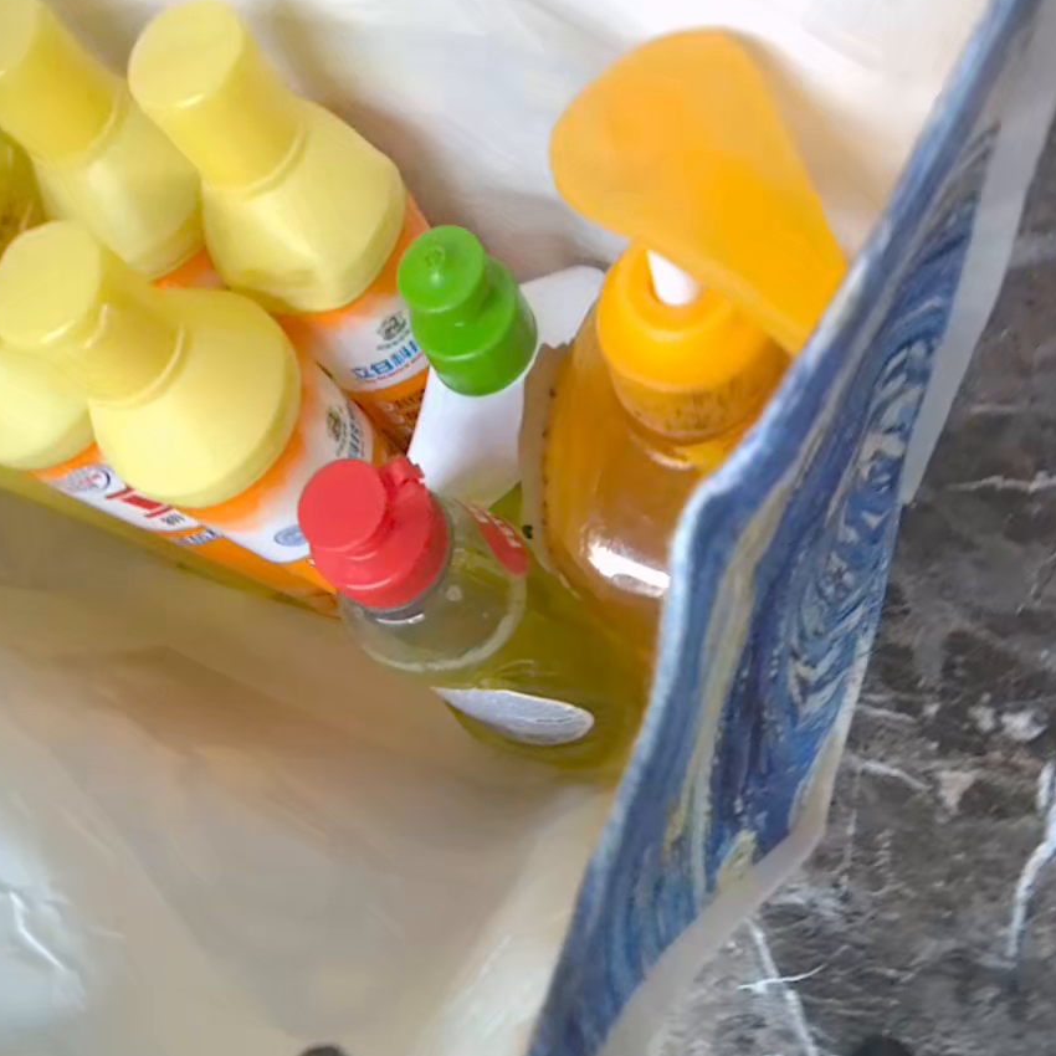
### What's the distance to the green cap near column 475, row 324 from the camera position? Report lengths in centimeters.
20.1

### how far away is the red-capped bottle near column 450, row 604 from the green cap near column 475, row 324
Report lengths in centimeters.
6.3

